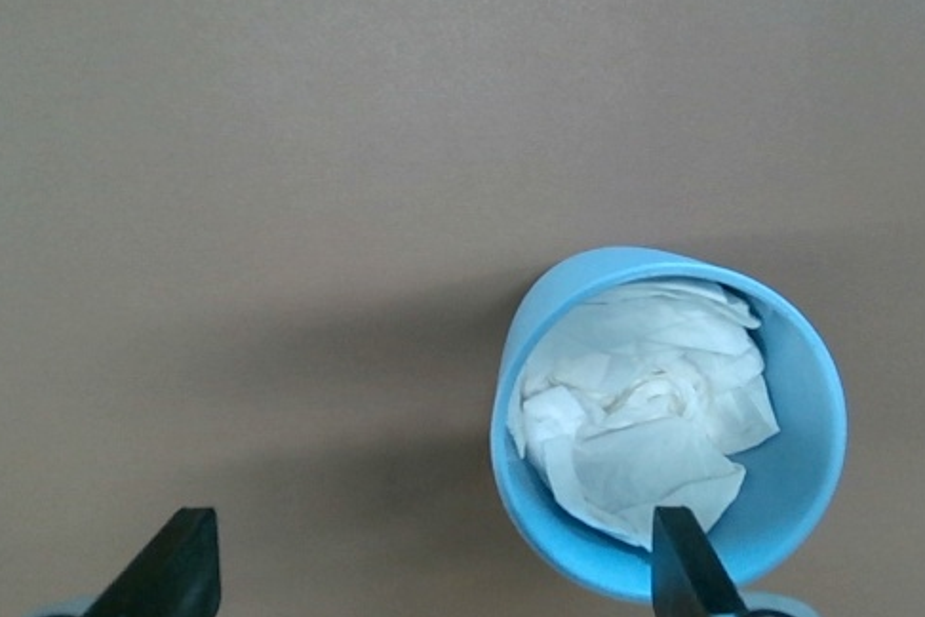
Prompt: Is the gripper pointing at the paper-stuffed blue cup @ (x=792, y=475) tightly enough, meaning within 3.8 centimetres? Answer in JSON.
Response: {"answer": false}

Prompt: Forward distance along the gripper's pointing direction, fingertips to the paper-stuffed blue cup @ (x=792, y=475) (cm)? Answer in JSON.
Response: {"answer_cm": 1.2}

